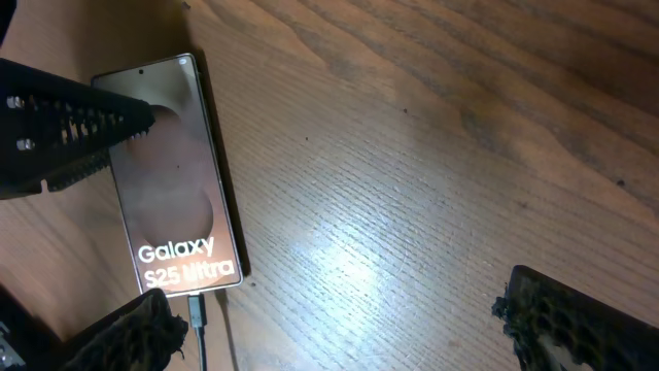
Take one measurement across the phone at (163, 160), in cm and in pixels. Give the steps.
Actual size: about 16.0 cm
Opposite edges: (142, 66), (194, 292)
Size in the image = sqrt((194 - 142)^2 + (292 - 66)^2) = 232 px
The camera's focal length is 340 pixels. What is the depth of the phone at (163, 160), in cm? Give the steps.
Distance = focal length * actual size / size in the image = 340 * 16.0 / 232 = 23.4 cm
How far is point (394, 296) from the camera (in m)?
0.198
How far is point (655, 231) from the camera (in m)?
0.146
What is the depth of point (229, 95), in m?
0.222
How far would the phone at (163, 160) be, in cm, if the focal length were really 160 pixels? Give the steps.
Distance = focal length * actual size / size in the image = 160 * 16.0 / 232 = 11.0 cm
